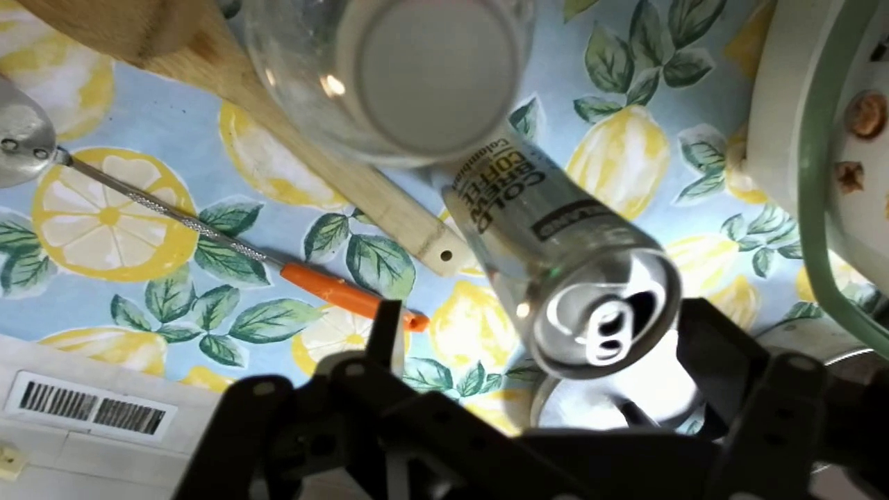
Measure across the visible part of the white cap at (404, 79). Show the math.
Actual size ≈ 2.6 cm
Edges: (342, 79), (519, 79)
Size in pixels = 519 − 342 = 177 px
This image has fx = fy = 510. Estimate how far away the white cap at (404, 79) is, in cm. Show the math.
Distance = focal length × actual size ÷ size in pixels = 510 × 2.6 ÷ 177 = 7.5 cm
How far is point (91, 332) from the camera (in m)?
0.298
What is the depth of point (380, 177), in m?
0.283
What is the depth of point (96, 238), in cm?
26.9
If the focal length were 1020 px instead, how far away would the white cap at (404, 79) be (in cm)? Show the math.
Distance = focal length × actual size ÷ size in pixels = 1020 × 2.6 ÷ 177 = 15.0 cm
